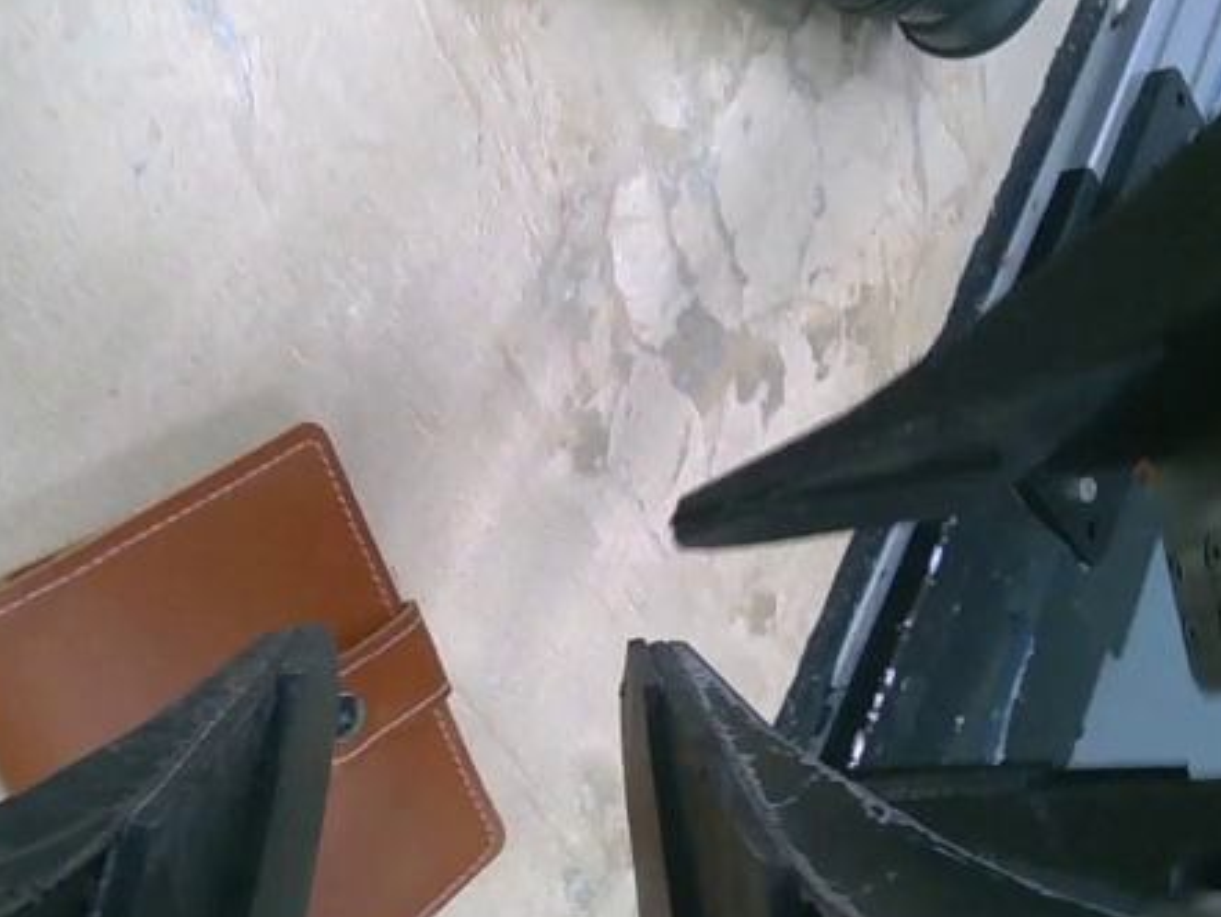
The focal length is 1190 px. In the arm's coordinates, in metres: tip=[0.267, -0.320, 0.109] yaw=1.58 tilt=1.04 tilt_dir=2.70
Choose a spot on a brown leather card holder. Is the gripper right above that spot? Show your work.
Brown leather card holder: pixel (111, 622)
Spot straight below the gripper: (209, 614)
Offset right in the picture ≈ -0.018 m
Offset up in the picture ≈ -0.001 m
Picture right, in the arm's axes = (cos(yaw), sin(yaw)) = (cos(1.58), sin(1.58)) = (-0.009, 1.000)
Picture up, in the arm's axes = (-sin(yaw), cos(yaw)) = (-1.000, -0.009)
Move = offset right · picture right + offset up · picture up = -0.018 · (-0.009, 1.000) + (-0.001) · (-1.000, -0.009) = (0.001, -0.018) m
Goal = tip + move = (0.267, -0.320) + (0.001, -0.018) = (0.268, -0.338) m
Distance to move = √(0.001² + (-0.018)²) = 0.018 m
Lined up (within 0.02 m)? 0.018 < 0.02, so yes
